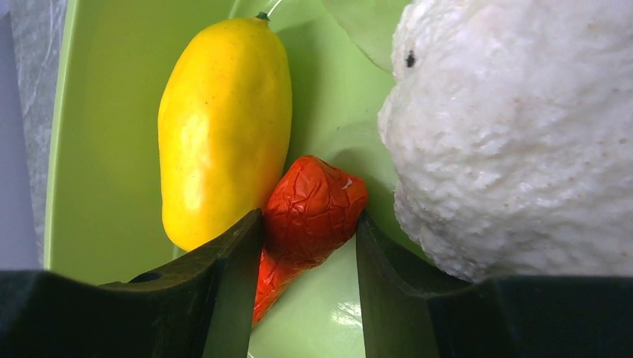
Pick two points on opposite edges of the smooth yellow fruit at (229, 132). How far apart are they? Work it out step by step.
True size ≈ 5.9 cm
Edge pixels: (158, 132), (290, 132)
Apparent size = 290 − 158 = 132 px
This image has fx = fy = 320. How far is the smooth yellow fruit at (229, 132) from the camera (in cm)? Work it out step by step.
Depth = focal length × true size ÷ apparent size = 320 × 5.9 ÷ 132 = 14.3 cm
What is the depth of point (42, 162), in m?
0.35
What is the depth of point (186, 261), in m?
0.09
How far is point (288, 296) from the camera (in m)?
0.18
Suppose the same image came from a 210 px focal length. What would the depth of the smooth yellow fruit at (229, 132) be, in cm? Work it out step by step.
Depth = focal length × true size ÷ apparent size = 210 × 5.9 ÷ 132 = 9.4 cm
